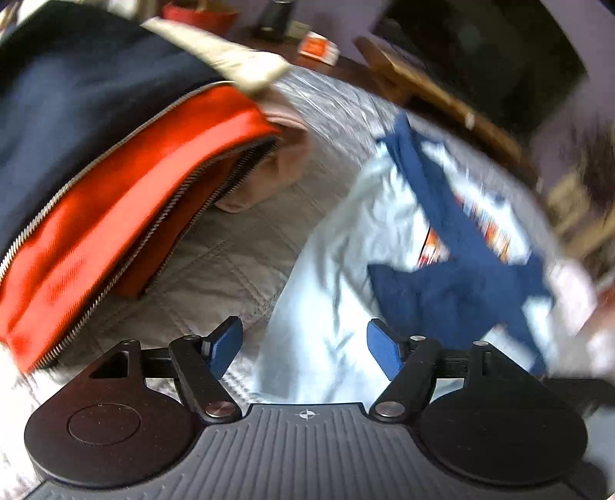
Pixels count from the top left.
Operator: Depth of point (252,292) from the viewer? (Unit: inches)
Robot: Somewhere near 6.2 inches.
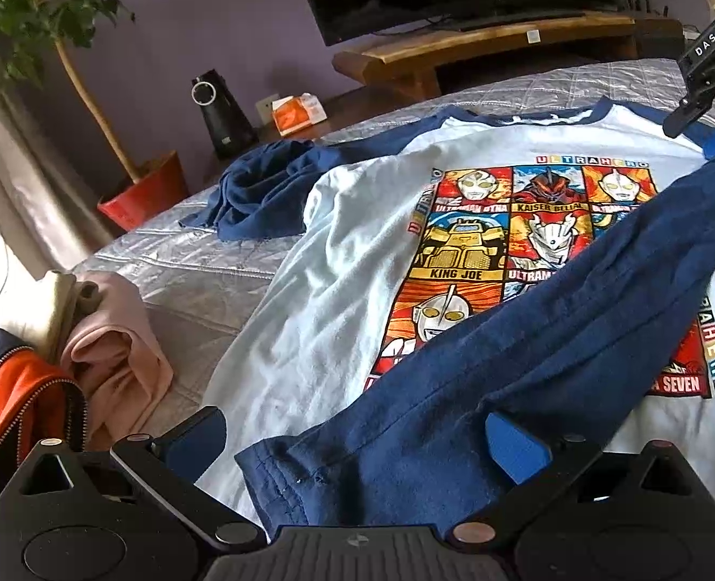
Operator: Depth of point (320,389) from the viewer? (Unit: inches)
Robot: Somewhere near 6.4 inches.
